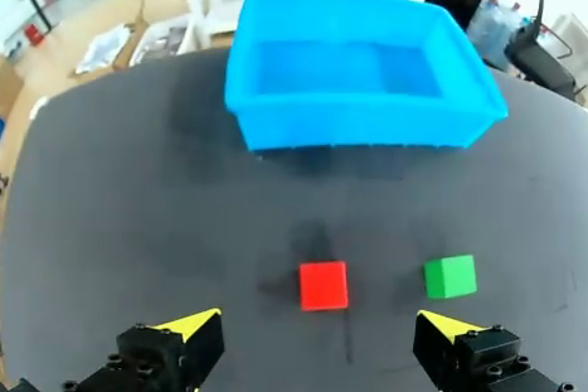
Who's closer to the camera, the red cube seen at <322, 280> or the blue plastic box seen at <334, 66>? the red cube
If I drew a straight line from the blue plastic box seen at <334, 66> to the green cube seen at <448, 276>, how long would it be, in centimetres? around 23.5 centimetres
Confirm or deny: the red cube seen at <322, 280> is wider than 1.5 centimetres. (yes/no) yes
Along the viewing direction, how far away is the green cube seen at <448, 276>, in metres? around 0.176 metres
